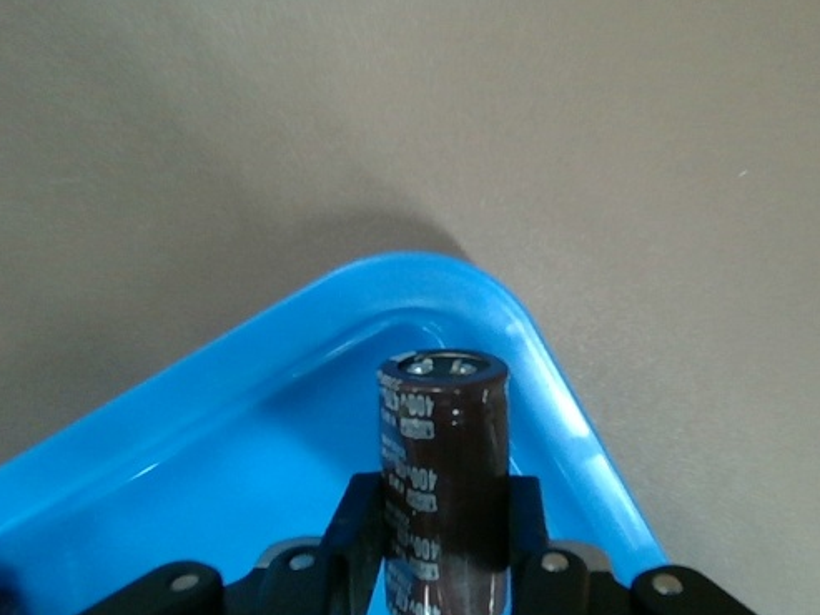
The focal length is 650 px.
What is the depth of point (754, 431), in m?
0.209
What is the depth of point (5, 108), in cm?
15.8
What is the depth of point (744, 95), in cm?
18.8
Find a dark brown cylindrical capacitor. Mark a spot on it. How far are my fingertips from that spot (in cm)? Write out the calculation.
Where the fingertips would meet: pixel (443, 535), depth ~ 16.4 cm
Dark brown cylindrical capacitor: pixel (441, 492), depth ~ 13.1 cm
Forward = object depth - fingertip depth = 13.1 - 16.4 = -3.3 cm
Right of the fingertips ~ 0.2 cm
Down from the fingertips ~ -2.1 cm
Distance = sqrt(forward**2 + right**2 + down**2) = sqrt((-3.3)**2 + 0.2**2 + (-2.1)**2) = 3.9 cm
